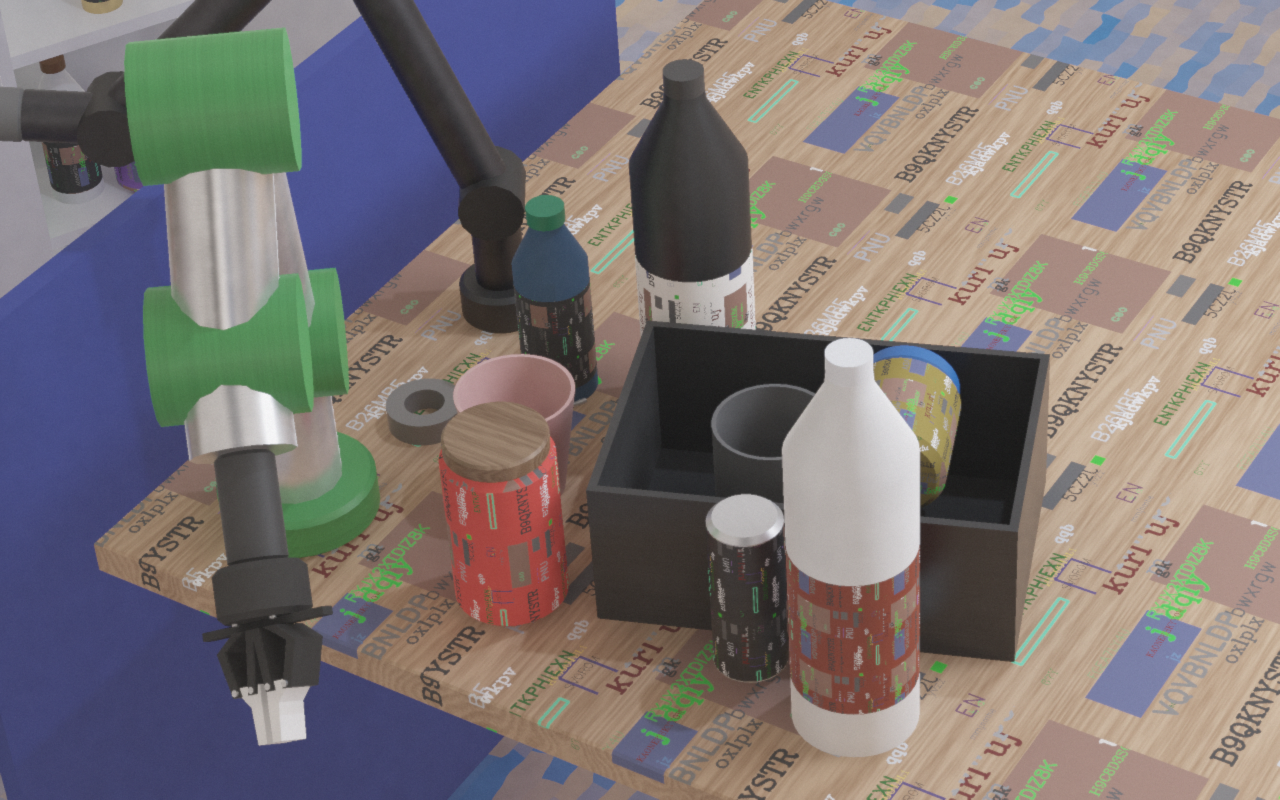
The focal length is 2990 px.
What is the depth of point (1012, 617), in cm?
206.8
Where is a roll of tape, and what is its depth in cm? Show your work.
Position in the image: (416, 401)
Edges: (387, 415), (455, 408)
Apparent size = sqrt((455 - 387)^2 + (415 - 408)^2) = 68 px
True size: about 5.3 cm
Distance from the camera = focal length * true size / apparent size = 2990 * 5.3 / 68 = 233.0 cm
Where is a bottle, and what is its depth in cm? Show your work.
Position in the image: (555, 294)
Edges: (543, 195), (559, 363)
Apparent size = sqrt((559 - 543)^2 + (363 - 195)^2) = 169 px
True size: about 13.6 cm
Distance from the camera = focal length * true size / apparent size = 2990 * 13.6 / 169 = 240.6 cm
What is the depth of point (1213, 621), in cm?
211.5
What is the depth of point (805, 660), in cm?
199.6
